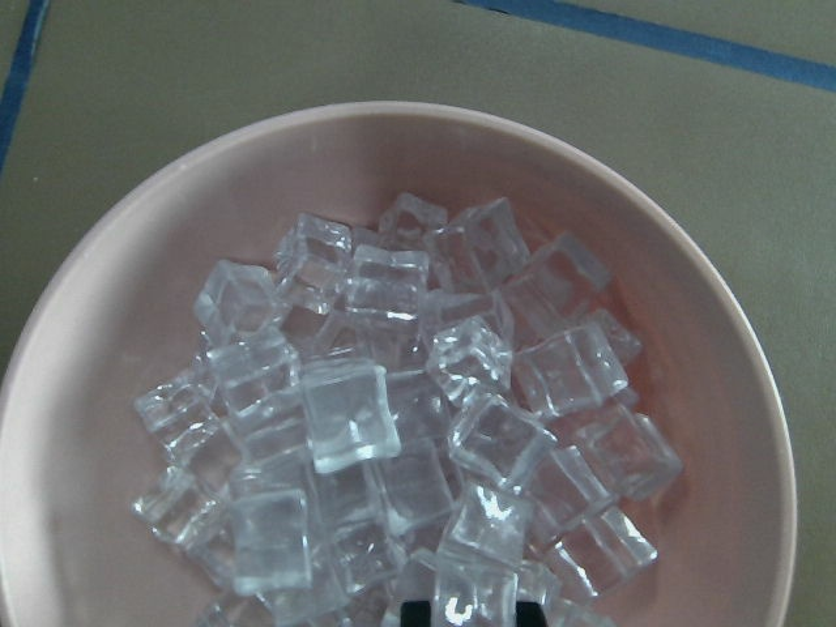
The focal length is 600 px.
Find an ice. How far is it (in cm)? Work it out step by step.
Pixel: (393, 431)
Opposite edges: (337, 359), (358, 463)
Apparent span = √((358 − 337)² + (463 − 359)²) = 106 px
Physical span ≈ 3.3 cm
Depth = focal length × physical span ÷ apparent span = 600 × 3.3 ÷ 106 = 18.7 cm
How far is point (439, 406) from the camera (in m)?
0.187
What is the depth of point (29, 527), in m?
0.161
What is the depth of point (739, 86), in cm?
24.9
